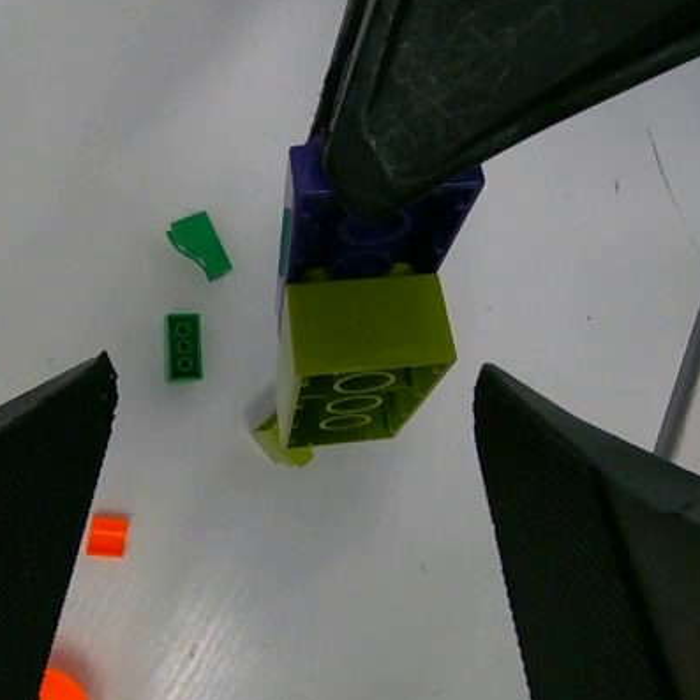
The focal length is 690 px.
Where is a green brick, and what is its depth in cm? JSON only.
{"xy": [184, 327], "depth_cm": 32.8}
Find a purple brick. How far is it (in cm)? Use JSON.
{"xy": [325, 238], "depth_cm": 12.0}
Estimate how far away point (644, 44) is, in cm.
9.9
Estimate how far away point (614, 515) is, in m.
0.076
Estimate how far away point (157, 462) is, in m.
0.319
